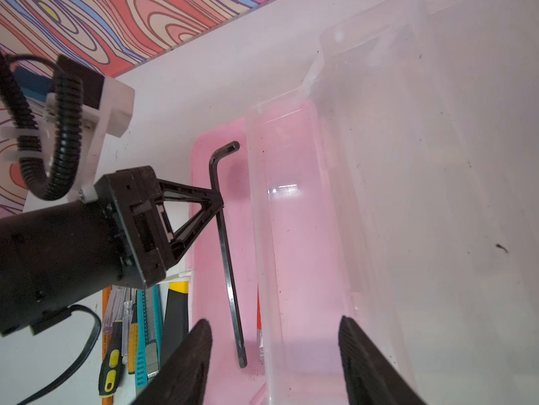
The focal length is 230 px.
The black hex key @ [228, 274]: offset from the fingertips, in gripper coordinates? 0.043 m left, 0.082 m down, 0.117 m forward
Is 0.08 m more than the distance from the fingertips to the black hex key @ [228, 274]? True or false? false
